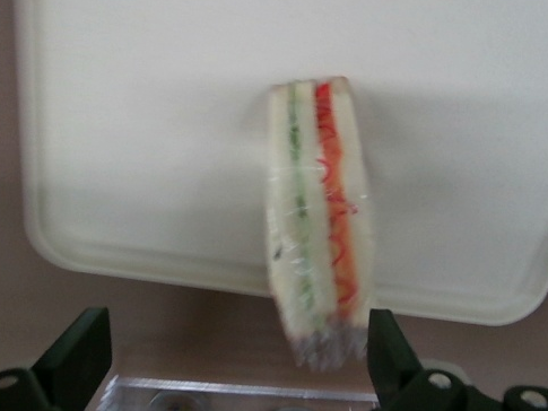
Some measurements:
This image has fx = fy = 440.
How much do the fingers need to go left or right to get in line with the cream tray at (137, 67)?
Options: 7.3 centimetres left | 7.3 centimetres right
7.3 centimetres left
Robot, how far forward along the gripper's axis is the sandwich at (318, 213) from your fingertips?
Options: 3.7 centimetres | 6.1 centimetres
6.1 centimetres
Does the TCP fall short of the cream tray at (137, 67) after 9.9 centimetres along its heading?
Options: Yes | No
Yes
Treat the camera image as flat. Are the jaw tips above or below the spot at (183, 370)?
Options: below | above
above
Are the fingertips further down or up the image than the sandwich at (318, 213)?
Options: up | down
down
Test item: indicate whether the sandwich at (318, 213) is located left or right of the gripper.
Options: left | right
right
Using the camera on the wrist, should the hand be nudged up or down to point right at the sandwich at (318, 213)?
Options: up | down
up
